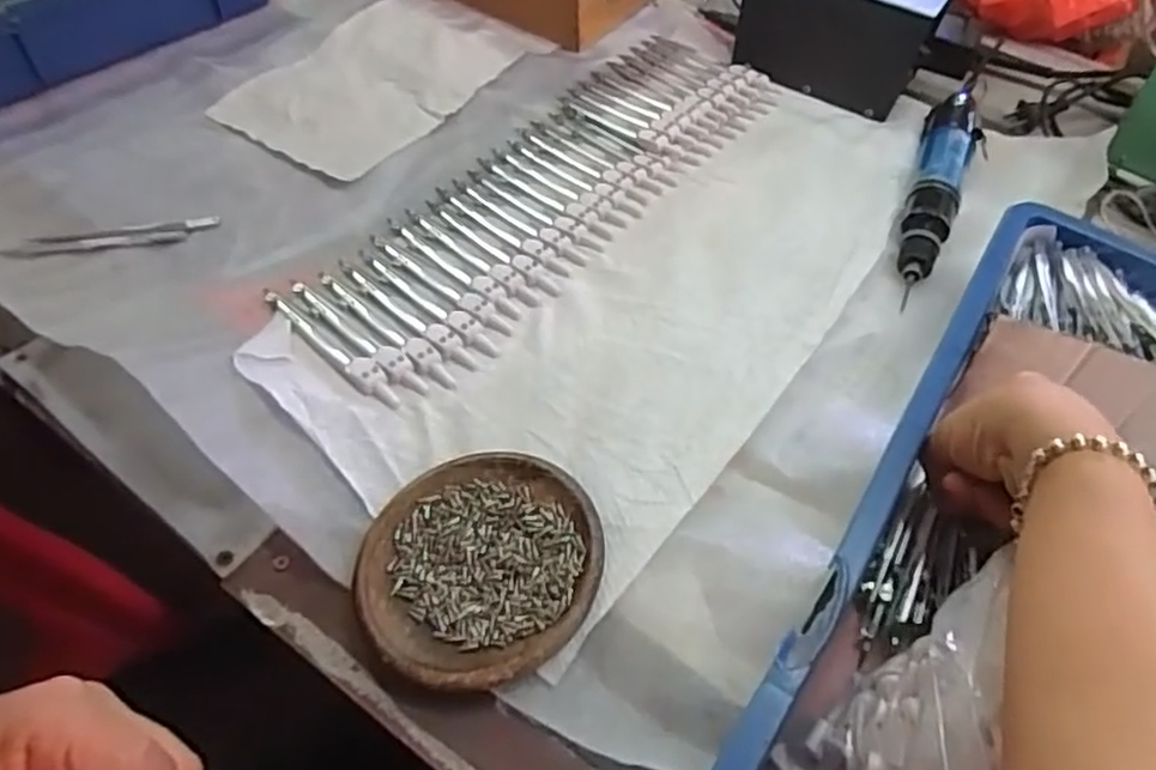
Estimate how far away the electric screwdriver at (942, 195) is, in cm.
59.7
